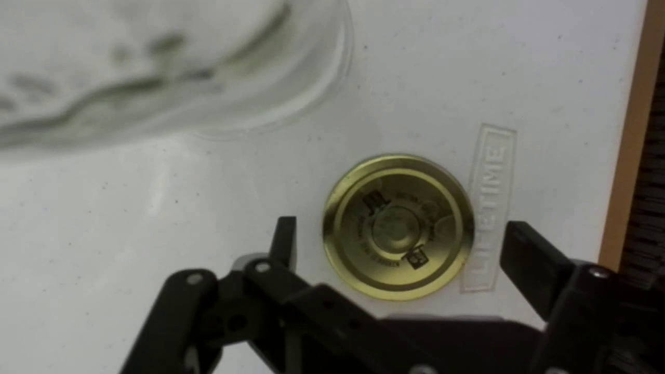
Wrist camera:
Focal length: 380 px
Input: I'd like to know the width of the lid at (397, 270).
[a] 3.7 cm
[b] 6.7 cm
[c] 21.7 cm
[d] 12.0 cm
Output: b
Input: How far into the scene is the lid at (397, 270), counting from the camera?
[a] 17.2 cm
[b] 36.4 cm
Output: a
